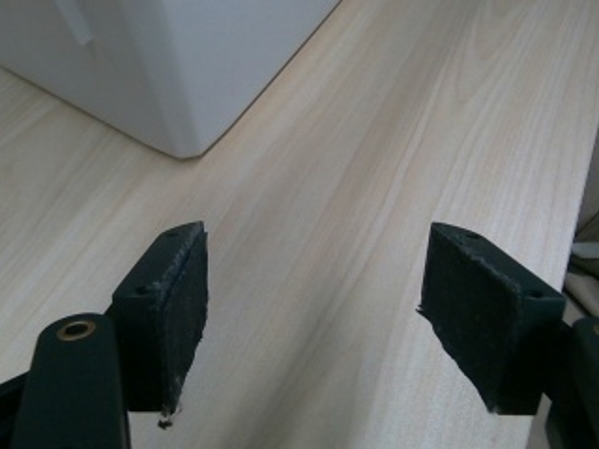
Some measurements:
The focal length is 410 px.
Who is nearer to the camera, the spot at (x=588, y=238) or the spot at (x=88, y=189)? Reply in plain English. -> Comparing the spot at (x=588, y=238) with the spot at (x=88, y=189), the nearer to the camera is the spot at (x=88, y=189).
For the log: distance between the spot at (x=588, y=238) and the spot at (x=259, y=231)? Measure in centimeters. Reply in plain English. -> The estimated distance from the spot at (x=259, y=231) to the spot at (x=588, y=238) is 26.3 cm.
Tell me the distance from the viewpoint to the spot at (x=184, y=412). Measure in centimeters. Reply in plain English. -> In this image, the depth of the spot at (x=184, y=412) is roughly 15.0 cm.
From where the camera is, is the spot at (x=496, y=70) the more distant one compared to the spot at (x=259, y=231)? True or false? -> true
Estimate the camera's range to the spot at (x=313, y=57). Measure in centimeters. Reply in plain English. -> The camera depth at the spot at (x=313, y=57) is 23.4 cm.
